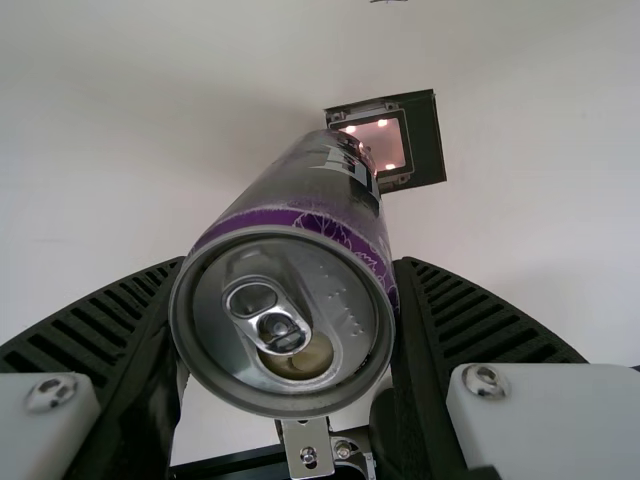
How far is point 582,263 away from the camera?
265 millimetres

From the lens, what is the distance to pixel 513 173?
254mm

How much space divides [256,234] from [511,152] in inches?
8.61

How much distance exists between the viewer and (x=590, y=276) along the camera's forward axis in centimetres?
26.7

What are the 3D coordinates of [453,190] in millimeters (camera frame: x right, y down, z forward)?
(87, -28, 255)

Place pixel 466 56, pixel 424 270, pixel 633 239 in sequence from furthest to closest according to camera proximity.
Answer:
pixel 633 239 > pixel 466 56 > pixel 424 270

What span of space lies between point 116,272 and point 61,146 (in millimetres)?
87

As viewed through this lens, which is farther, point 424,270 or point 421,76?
point 421,76

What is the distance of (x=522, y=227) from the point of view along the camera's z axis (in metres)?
0.26

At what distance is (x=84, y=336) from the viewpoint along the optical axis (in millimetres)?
83

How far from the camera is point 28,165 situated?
246 mm

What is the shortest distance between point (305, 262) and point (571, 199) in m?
0.24

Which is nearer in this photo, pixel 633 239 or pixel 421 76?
pixel 421 76

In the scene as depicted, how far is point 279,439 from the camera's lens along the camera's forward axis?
0.917 ft

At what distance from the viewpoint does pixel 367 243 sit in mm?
93

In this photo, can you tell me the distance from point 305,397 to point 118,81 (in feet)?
0.75

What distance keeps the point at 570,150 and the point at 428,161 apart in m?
0.09

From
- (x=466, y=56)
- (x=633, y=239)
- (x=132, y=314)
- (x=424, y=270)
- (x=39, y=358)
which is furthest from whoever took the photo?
(x=633, y=239)

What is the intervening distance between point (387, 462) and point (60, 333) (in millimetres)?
223

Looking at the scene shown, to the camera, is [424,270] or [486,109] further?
[486,109]

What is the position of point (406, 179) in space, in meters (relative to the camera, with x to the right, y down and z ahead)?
(0.056, -0.035, 0.253)

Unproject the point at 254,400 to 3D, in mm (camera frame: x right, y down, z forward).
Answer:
(-17, 44, 102)

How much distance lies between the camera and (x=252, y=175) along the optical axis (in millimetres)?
250
